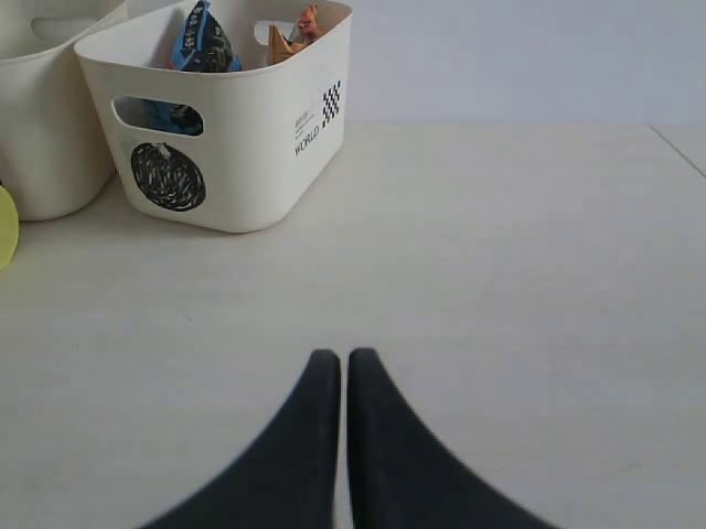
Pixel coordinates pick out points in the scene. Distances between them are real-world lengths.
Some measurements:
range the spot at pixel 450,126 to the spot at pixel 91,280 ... 17.0 inches
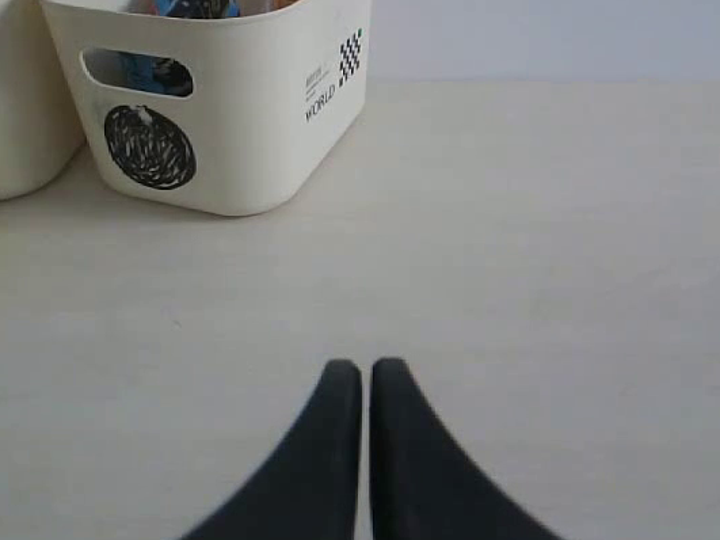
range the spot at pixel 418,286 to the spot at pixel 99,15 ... 9.7 inches
